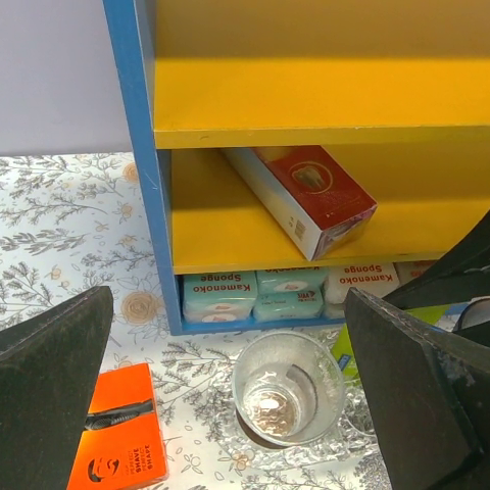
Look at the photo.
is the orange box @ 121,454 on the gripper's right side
no

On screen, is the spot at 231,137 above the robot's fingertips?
yes

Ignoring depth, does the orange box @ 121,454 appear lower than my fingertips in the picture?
yes

